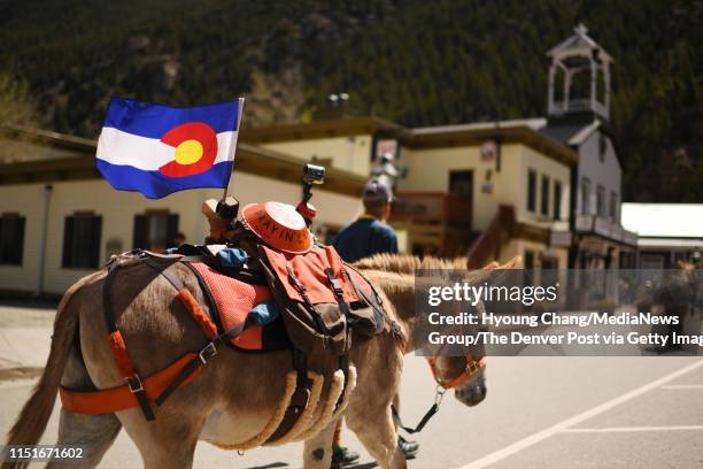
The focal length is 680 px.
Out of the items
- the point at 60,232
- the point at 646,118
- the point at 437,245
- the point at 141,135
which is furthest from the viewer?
the point at 646,118

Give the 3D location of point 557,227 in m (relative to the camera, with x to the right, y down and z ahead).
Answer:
(10.13, -0.37, 33.41)

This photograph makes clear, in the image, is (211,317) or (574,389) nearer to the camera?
(211,317)

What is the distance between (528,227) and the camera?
29750 mm

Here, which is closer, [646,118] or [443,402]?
[443,402]

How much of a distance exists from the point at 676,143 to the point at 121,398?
79.5m

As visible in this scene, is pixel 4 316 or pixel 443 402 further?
pixel 4 316

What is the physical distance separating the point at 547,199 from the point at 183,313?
1222 inches

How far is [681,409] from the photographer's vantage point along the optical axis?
27.5 ft

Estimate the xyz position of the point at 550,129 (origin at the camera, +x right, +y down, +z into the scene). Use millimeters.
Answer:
(11244, -5930, 38344)

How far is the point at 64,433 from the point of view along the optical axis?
3.18m

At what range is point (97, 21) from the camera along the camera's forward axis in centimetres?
6875

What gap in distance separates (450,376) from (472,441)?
211cm

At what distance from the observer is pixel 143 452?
3.09 metres

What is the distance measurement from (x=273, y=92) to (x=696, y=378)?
6802 cm

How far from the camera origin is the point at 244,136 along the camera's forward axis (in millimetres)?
33281

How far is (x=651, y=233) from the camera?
33406mm

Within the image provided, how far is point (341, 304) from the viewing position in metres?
3.77

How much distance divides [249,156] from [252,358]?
1681 centimetres

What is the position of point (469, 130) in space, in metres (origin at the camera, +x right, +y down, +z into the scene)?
(5.09, -4.50, 29.39)

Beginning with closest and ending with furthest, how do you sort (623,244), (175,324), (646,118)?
(175,324) < (623,244) < (646,118)

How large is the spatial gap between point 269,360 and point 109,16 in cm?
8548

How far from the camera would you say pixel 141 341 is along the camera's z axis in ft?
10.2
